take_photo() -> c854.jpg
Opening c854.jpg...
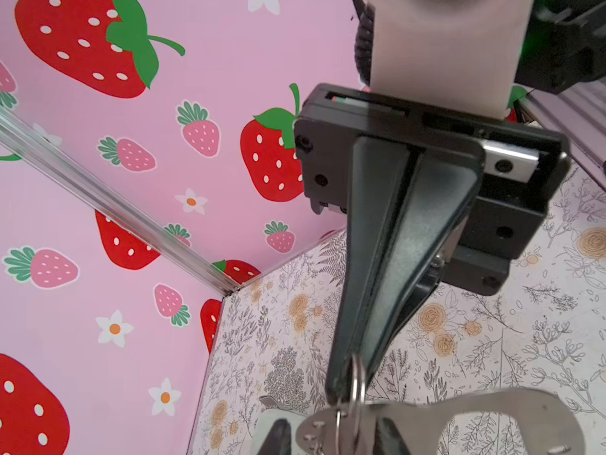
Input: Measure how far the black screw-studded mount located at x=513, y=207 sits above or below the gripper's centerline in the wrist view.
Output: up by 4.0 cm
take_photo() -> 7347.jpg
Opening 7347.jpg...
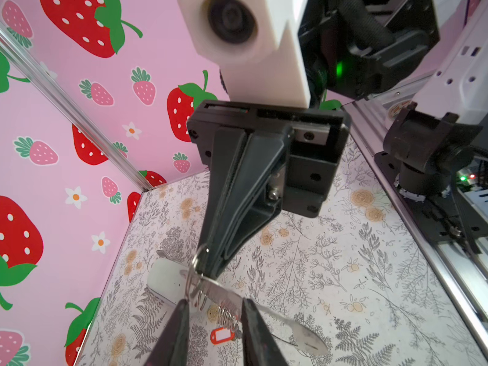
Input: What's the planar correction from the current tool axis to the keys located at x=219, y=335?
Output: right by 0.9 cm, down by 29.9 cm
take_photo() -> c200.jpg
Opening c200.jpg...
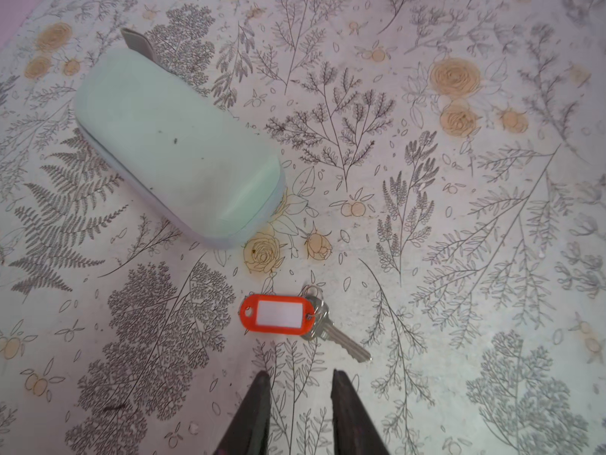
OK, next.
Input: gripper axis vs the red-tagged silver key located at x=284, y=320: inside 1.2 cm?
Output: no
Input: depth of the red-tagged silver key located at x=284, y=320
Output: 16.1 cm
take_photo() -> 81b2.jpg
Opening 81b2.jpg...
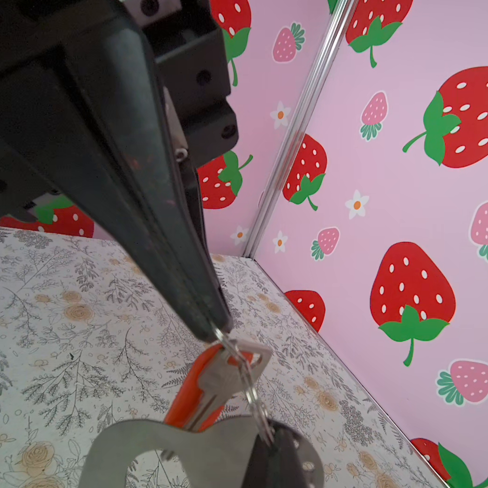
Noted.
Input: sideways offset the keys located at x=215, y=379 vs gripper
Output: left by 1.8 cm
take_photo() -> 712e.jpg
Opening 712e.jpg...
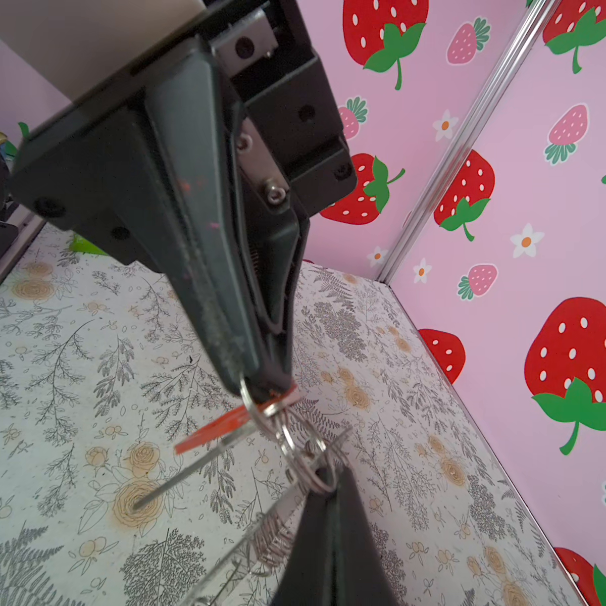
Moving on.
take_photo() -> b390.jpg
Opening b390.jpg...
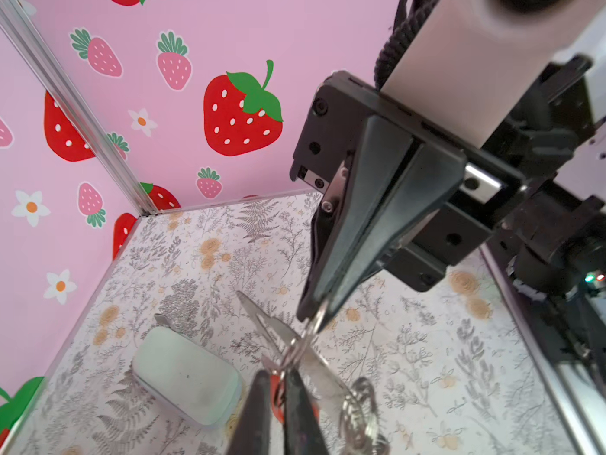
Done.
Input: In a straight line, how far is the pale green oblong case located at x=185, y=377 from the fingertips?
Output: 34.2 cm
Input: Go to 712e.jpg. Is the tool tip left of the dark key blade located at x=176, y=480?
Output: no
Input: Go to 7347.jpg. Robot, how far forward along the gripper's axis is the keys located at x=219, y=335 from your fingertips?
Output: 16.3 cm
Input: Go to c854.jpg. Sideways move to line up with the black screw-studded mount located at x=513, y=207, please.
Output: right by 7.1 cm
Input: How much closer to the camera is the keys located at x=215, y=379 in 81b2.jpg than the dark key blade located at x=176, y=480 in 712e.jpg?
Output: 22.3 cm
